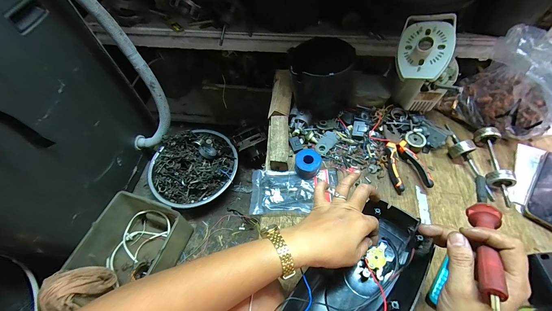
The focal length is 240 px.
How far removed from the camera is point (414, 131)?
0.527 meters

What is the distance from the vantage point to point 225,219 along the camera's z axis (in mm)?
791

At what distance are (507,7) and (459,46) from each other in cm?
10.4

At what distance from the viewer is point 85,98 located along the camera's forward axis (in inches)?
24.54

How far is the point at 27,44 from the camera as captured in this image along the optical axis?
0.479m

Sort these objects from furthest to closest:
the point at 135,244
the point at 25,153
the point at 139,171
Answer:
the point at 139,171 → the point at 135,244 → the point at 25,153

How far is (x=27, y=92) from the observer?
1.664ft

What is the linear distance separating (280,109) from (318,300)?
1.247 feet

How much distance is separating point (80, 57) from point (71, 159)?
0.279 meters

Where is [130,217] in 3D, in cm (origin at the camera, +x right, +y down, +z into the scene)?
(-45.1, 19.3, 73.2)

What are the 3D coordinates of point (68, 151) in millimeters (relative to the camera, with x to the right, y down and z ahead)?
(-568, -11, 645)

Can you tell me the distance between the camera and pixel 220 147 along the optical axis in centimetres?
85.5

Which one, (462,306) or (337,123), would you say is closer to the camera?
(462,306)

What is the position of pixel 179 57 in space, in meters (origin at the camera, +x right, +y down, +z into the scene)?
(-0.364, -0.368, 0.886)

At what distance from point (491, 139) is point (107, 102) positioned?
39.08 inches

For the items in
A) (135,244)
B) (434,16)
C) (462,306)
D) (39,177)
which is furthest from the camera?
(135,244)

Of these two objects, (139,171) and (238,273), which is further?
(139,171)

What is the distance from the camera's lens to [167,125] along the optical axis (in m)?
0.808

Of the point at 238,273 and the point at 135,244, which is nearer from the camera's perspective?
the point at 238,273

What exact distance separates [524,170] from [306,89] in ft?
1.546

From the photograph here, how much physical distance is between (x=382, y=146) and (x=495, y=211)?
0.889ft

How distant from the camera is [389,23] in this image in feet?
1.997

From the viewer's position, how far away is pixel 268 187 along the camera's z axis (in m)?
0.485
